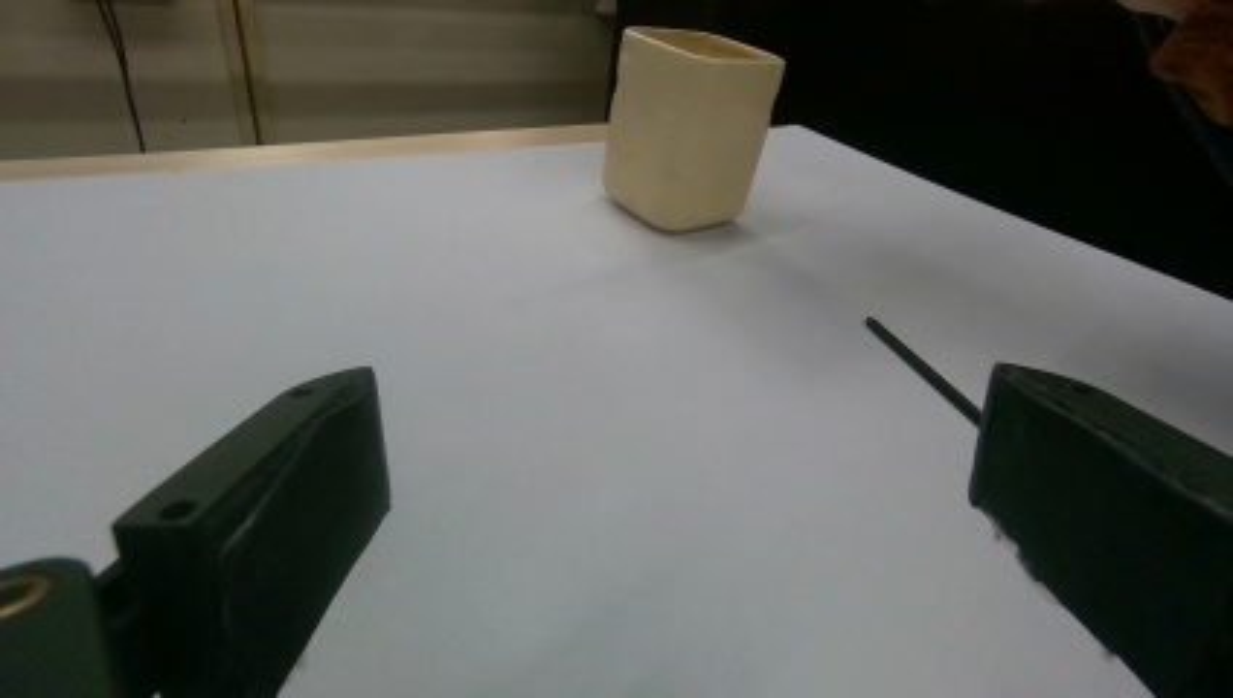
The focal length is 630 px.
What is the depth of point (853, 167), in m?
0.61
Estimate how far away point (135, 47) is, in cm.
113.1
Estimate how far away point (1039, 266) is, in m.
0.48
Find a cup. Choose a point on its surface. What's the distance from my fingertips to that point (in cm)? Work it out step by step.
Where the fingertips would meet: at (671, 391), depth: about 11.4 cm
Cup: at (699, 79), depth: about 35.3 cm
Ahead = object depth - fingertip depth = 35.3 - 11.4 = 23.9 cm
Right of the fingertips: about 3.6 cm
Down from the fingertips: about -15.8 cm
Distance = sqrt(ahead^2 + right^2 + down^2) = sqrt(23.9^2 + 3.6^2 + (-15.8)^2) = 28.9 cm
